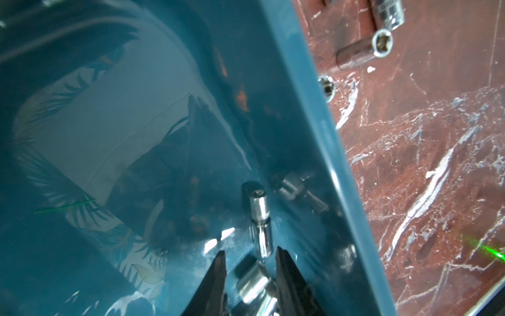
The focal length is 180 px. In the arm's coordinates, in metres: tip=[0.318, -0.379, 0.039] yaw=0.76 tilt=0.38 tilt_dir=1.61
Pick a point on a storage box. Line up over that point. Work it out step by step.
Storage box: at (300, 90)
Spot straight below the gripper: (245, 237)
Gap right in the image ~ -0.003 m
Gap up in the image ~ 0.073 m
Image right, in the arm's axes = (cos(yaw), sin(yaw)) = (cos(0.76), sin(0.76)) = (0.725, 0.689)
Image up, in the arm's axes = (-sin(yaw), cos(yaw)) = (-0.689, 0.725)
Move = gap right * image right + gap up * image up = -0.003 * (0.725, 0.689) + 0.073 * (-0.689, 0.725) = (-0.052, 0.051) m
Goal = tip + move = (0.318, -0.379) + (-0.052, 0.051) = (0.266, -0.328) m
Length of the move = sqrt((-0.052)**2 + 0.051**2) = 0.073 m
Lined up before moving (within 0.02 m)? 0.073 >= 0.02, so no
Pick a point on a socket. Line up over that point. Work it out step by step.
Socket: at (252, 281)
Spot straight below the gripper: (245, 237)
Gap right in the image ~ 0.002 m
Gap up in the image ~ -0.023 m
Image right, in the arm's axes = (cos(yaw), sin(yaw)) = (cos(0.76), sin(0.76)) = (0.725, 0.689)
Image up, in the arm's axes = (-sin(yaw), cos(yaw)) = (-0.689, 0.725)
Move = gap right * image right + gap up * image up = 0.002 * (0.725, 0.689) + (-0.023) * (-0.689, 0.725) = (0.017, -0.015) m
Goal = tip + move = (0.318, -0.379) + (0.017, -0.015) = (0.335, -0.394) m
Length of the move = sqrt(0.017**2 + (-0.015)**2) = 0.023 m
Lined up before moving (within 0.02 m)? 0.023 >= 0.02, so no
